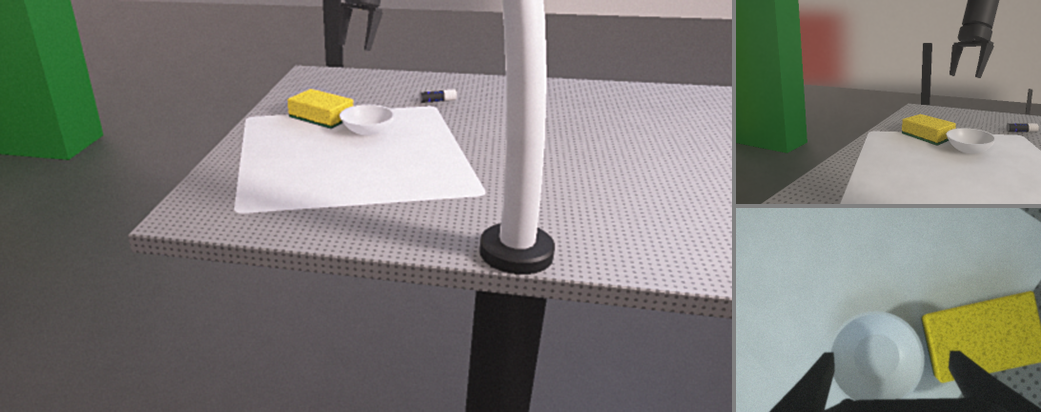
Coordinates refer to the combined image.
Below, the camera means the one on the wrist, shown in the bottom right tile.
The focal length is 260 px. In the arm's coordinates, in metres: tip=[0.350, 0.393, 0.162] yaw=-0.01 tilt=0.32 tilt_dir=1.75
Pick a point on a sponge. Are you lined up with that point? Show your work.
Sponge: pixel (987, 334)
Spot straight below the gripper: (890, 344)
Offset right in the picture ≈ 0.091 m
Offset up in the picture ≈ 0.010 m
Picture right, in the arm's axes = (cos(yaw), sin(yaw)) = (cos(-0.01), sin(-0.01)) = (1.000, -0.010)
Picture up, in the arm's axes = (-sin(yaw), cos(yaw)) = (0.010, 1.000)
Move = offset right * picture right + offset up * picture up = 0.091 * (1.000, -0.010) + 0.010 * (0.010, 1.000) = (0.091, 0.009) m
New position = tip + move = (0.350, 0.393) + (0.091, 0.009) = (0.441, 0.402) m
Distance to move = sqrt(0.091^2 + 0.009^2) = 0.091 m
Lined up (within 0.02 m)? 0.091 >= 0.02, so no
